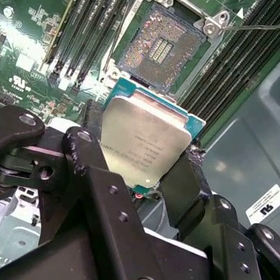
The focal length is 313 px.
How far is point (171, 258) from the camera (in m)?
0.09
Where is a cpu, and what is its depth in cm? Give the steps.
Location: (142, 140)
Opposite edges: (102, 116), (177, 160)
Size in pixels = sqrt((177 - 102)**2 + (160 - 116)**2) = 87 px
Physical size ~ 4.2 cm
Depth = focal length * physical size / size in pixels = 313 * 4.2 / 87 = 15.1 cm
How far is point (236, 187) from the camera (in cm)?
24.2
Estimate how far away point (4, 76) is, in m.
0.28
